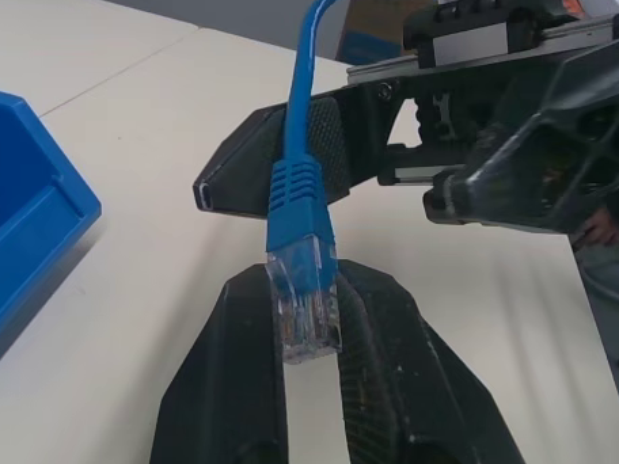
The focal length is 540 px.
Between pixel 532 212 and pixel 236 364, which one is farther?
pixel 532 212

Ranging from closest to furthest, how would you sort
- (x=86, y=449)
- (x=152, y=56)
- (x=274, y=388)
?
(x=274, y=388) → (x=86, y=449) → (x=152, y=56)

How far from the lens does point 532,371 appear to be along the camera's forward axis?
282 millimetres

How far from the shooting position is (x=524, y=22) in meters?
0.141

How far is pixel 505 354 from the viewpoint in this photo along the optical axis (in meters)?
0.287

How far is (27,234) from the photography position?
20.9cm

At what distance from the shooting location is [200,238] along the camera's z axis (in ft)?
0.993

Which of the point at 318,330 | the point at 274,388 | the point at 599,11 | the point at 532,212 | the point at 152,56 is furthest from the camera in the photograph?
the point at 152,56

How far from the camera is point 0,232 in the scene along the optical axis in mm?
199

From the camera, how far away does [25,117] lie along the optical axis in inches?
8.97

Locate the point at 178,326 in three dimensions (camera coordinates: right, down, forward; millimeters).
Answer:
(-62, 44, 248)

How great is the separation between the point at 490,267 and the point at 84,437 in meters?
0.255

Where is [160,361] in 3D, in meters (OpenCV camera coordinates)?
(-0.065, 0.057, 0.229)

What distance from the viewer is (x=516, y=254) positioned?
0.365 metres

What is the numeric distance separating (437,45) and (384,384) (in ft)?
0.392

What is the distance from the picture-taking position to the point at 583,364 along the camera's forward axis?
294 mm

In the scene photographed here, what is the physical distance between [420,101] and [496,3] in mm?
33

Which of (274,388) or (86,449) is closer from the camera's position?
(274,388)

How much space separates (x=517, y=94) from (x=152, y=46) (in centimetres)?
50.7

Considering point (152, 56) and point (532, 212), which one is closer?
point (532, 212)

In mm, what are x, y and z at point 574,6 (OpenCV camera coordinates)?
(68, -58, 143)
